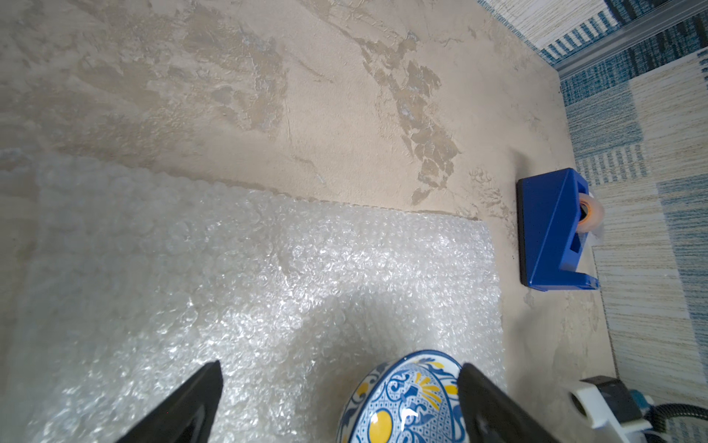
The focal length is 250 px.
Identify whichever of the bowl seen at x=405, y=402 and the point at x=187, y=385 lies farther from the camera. The bowl seen at x=405, y=402, it's more distant.
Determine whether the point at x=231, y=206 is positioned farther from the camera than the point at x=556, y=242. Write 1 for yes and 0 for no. 0
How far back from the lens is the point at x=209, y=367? Roughly 8.8 centimetres from the viewpoint.
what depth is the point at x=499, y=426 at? That's 7.2 centimetres.
